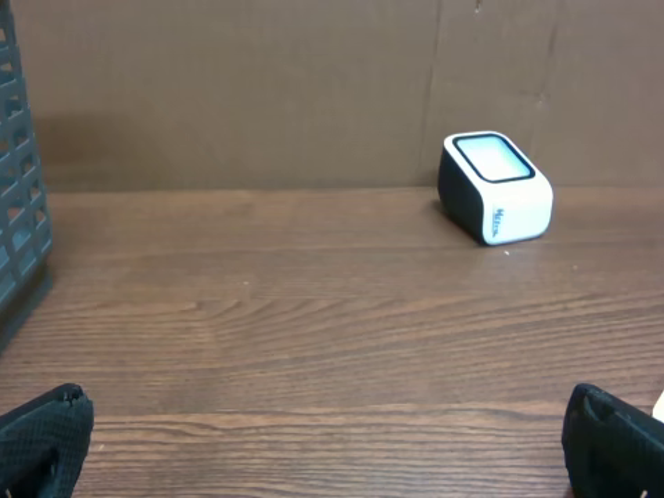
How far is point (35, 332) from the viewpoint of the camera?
355mm

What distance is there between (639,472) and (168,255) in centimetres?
45.1

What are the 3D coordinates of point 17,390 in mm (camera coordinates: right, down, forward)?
(-219, 99, 302)

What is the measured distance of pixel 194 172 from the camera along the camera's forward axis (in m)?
0.624

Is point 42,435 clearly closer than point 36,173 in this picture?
Yes

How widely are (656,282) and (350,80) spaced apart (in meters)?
0.400

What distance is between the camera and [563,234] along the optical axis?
1.686 feet

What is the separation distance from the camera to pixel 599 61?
566mm

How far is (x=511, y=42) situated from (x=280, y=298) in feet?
1.394

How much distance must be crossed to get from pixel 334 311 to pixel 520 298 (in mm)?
170

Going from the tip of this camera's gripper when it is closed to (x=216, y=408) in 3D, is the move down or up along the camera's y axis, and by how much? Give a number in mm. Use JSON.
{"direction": "down", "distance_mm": 72}

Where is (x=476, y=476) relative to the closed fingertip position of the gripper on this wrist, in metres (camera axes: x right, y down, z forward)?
(0.086, 0.096, 0.162)

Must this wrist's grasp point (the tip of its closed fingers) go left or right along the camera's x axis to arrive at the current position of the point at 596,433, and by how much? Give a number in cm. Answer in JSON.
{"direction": "right", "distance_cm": 4.9}

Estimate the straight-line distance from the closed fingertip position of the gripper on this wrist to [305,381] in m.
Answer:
0.231

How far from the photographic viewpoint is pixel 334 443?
0.274m

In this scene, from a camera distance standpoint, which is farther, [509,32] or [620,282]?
[509,32]

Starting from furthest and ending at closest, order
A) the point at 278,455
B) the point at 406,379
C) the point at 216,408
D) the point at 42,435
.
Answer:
1. the point at 406,379
2. the point at 216,408
3. the point at 278,455
4. the point at 42,435

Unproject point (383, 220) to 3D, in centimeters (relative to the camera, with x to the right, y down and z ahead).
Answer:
(6.1, -3.4, 53.9)

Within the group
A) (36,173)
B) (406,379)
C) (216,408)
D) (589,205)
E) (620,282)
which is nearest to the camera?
(216,408)

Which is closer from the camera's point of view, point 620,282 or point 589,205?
point 620,282

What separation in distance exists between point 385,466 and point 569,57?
54.2 cm

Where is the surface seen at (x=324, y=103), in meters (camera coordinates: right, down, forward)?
(-0.010, -0.189, 0.583)

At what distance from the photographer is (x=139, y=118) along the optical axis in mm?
585

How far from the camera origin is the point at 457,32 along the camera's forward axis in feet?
1.786

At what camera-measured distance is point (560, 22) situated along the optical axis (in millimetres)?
543

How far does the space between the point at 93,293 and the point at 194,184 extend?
267 millimetres

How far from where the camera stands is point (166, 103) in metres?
0.576
